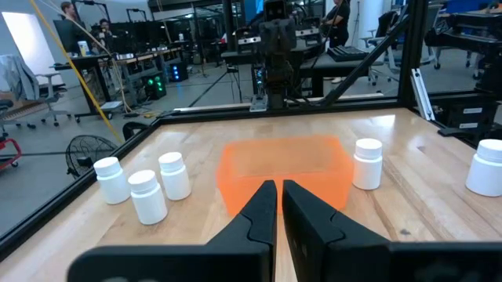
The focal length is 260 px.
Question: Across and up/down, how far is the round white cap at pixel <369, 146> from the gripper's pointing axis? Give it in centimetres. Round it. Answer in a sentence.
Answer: Move the gripper 16 centimetres to the right and 7 centimetres down.

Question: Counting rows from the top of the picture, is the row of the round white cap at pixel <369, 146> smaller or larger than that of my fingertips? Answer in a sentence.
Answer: The row number is smaller for the round white cap at pixel <369, 146>.

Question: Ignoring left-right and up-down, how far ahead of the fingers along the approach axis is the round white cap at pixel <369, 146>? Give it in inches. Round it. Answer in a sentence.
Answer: The gripper's remaining advance to be level with the round white cap at pixel <369, 146> is 10 inches.

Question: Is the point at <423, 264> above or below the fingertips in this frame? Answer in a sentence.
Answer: The point at <423, 264> appears below the fingertips in the frame.

